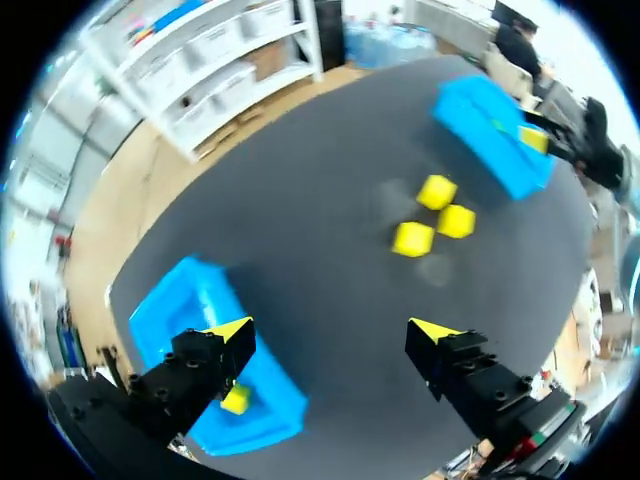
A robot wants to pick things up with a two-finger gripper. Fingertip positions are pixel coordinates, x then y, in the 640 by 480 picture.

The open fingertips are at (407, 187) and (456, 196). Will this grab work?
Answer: Yes

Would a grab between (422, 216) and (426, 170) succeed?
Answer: Yes

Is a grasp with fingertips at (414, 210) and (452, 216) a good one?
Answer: No

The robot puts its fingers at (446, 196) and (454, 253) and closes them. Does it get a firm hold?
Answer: No

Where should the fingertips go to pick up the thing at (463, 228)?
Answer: [[430, 221], [472, 230]]

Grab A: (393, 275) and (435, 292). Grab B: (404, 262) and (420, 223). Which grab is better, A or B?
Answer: B

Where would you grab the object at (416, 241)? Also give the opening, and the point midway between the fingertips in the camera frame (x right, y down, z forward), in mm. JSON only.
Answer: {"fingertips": [[388, 235], [431, 248]], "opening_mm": 59, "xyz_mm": [100, -3, 248]}

